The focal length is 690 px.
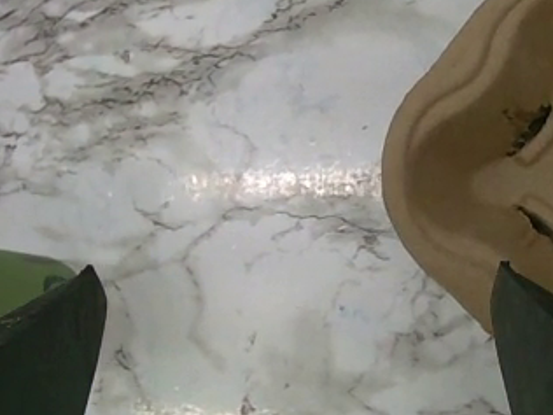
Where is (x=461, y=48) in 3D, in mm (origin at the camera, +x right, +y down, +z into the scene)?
(54, -47, 197)

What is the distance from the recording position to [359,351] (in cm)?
29.7

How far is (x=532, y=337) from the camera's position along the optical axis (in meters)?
0.119

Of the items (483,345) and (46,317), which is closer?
(46,317)

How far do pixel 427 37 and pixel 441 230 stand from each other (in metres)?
0.126

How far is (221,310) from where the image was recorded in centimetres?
32.4

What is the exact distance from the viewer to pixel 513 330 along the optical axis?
0.131 m

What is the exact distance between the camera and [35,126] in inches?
14.78

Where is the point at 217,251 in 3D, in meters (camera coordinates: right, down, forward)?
(-0.027, 0.021, 0.327)

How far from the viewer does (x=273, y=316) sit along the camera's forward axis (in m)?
0.314

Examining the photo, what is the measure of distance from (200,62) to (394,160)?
0.537 feet

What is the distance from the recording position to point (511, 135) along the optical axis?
22.2cm

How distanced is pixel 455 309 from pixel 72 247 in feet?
0.645

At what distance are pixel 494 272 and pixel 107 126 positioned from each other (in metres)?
0.230

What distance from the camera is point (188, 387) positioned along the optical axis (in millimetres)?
329

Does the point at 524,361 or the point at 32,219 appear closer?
the point at 524,361

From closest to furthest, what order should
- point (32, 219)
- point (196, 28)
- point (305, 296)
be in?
point (305, 296) < point (196, 28) < point (32, 219)

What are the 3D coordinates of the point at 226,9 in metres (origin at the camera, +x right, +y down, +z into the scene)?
(-0.024, -0.096, 0.334)

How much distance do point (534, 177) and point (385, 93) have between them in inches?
3.68

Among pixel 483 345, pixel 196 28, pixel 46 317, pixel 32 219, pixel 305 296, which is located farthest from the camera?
pixel 32 219

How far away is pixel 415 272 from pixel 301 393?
0.245ft

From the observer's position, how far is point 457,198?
0.220 meters

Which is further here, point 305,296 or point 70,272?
point 70,272
